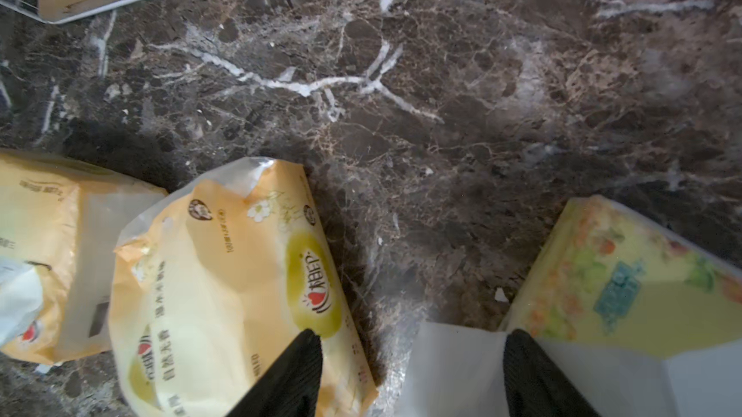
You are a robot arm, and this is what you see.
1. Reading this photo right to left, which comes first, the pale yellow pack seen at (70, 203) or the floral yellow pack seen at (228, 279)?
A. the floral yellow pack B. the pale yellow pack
A
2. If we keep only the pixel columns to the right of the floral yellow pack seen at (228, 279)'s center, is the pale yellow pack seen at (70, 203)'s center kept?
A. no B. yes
A
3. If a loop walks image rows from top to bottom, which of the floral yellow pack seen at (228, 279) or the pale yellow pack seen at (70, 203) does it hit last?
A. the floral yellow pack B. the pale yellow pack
A
